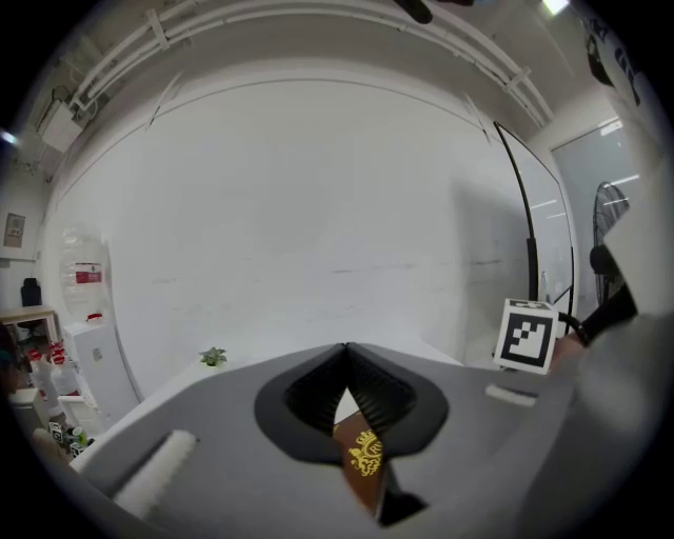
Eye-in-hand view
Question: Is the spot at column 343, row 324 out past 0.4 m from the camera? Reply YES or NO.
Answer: YES.

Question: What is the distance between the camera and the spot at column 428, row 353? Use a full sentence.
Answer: Measured from the camera, the spot at column 428, row 353 is 0.487 m away.

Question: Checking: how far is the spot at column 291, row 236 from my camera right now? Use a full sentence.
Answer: In this image, the depth of the spot at column 291, row 236 is roughly 0.531 m.

